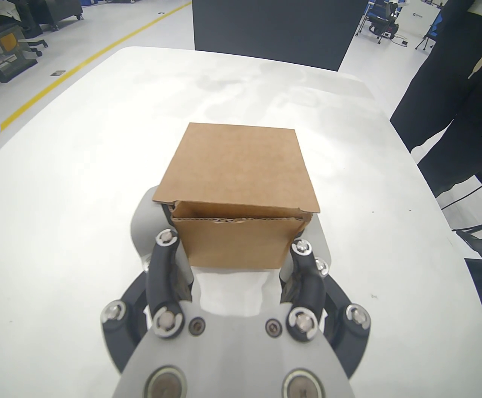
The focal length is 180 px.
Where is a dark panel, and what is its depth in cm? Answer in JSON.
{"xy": [272, 30], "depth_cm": 76.8}
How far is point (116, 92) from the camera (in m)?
0.301
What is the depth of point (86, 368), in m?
0.114
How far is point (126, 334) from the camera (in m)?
0.066
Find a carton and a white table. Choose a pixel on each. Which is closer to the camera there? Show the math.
Carton: at (237, 170), depth: about 10.5 cm
White table: at (75, 151), depth: about 22.2 cm
Compare the depths: 10.5 < 22.2
Closer: carton
